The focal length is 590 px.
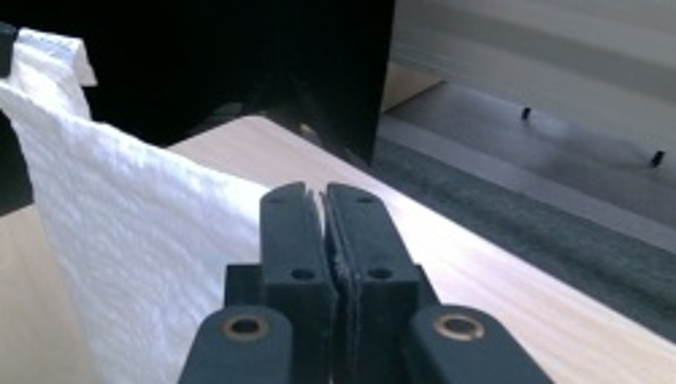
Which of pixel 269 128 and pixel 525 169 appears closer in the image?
pixel 269 128

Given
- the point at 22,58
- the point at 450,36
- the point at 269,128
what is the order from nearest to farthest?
the point at 22,58, the point at 269,128, the point at 450,36

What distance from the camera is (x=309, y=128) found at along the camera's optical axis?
132.6 cm

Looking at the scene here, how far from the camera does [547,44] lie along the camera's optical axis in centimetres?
152.8

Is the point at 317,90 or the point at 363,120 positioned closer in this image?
the point at 317,90

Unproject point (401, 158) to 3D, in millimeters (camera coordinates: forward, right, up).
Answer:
(1895, 193, 106)

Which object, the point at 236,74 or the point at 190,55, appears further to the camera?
the point at 236,74

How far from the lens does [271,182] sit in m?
0.628

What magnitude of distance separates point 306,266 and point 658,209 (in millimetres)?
1785

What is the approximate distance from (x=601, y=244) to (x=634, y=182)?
0.318 m

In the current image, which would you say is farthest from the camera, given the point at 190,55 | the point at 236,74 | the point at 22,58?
the point at 236,74

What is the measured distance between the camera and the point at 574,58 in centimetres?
149.8

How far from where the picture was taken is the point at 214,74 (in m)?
1.164

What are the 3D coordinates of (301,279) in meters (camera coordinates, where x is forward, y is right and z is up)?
(0.075, -0.005, -0.011)

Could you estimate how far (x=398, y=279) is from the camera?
73 millimetres

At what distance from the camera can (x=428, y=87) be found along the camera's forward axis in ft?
7.551

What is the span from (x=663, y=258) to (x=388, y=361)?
161.9cm

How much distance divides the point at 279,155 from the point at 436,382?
0.617 meters

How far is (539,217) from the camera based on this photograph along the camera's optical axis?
5.364ft

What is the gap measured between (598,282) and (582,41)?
0.564 m

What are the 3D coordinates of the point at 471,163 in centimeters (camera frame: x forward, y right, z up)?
(186.8, 40.2, 8.7)

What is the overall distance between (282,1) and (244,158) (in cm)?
59.8

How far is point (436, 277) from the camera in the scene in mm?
508
